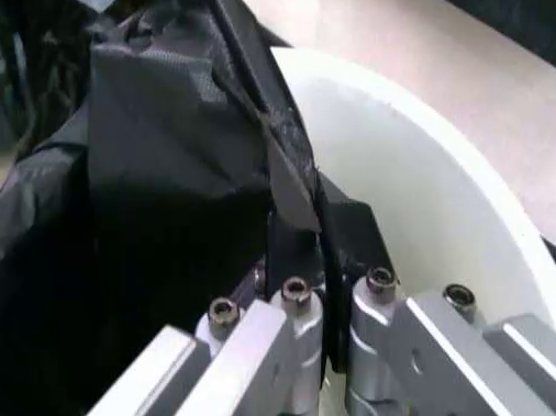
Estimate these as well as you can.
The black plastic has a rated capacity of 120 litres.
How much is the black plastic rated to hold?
120 litres

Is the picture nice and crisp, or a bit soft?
It's a bit soft and grainy, with little detail in the darkest areas.

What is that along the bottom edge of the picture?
It's a silver metal gripper with dark screws at its joints.

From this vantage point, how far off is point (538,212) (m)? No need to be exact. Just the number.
0.42

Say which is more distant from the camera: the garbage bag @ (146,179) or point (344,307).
garbage bag @ (146,179)

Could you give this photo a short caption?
A robot gripper reaches in beside crumpled black plastic and a curved white rim.

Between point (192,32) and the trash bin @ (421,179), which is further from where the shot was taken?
trash bin @ (421,179)

